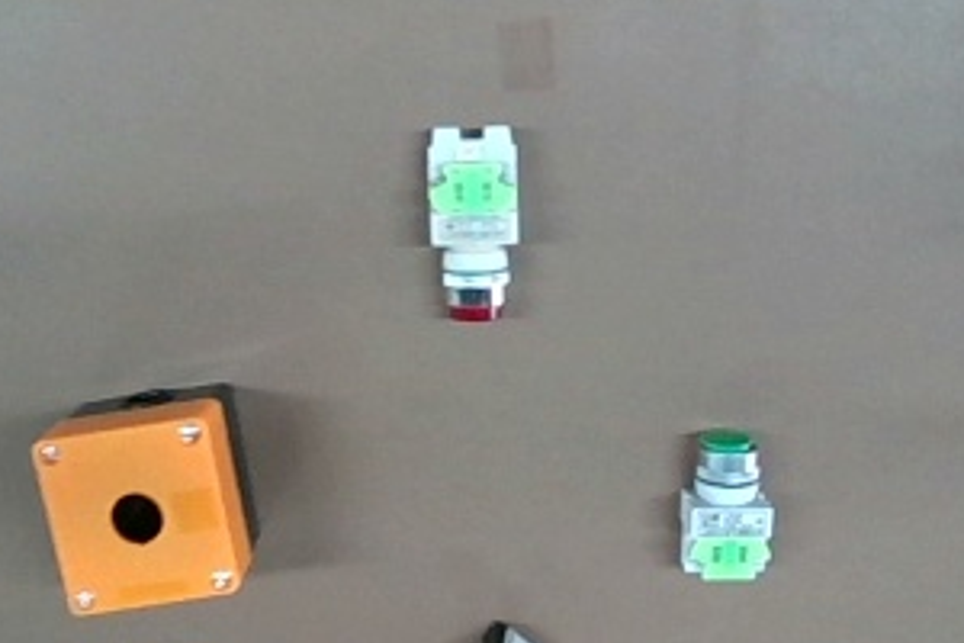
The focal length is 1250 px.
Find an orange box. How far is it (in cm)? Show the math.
Position in the image: (146, 474)
Opposite edges: (48, 515), (248, 484)
Apparent size = sqrt((248 - 48)^2 + (515 - 484)^2) = 202 px
Real size: about 8.2 cm
Distance = focal length * real size / apparent size = 1250 * 8.2 / 202 = 50.7 cm
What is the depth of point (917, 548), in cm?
59.2
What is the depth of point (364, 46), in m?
0.534
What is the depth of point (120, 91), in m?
0.533
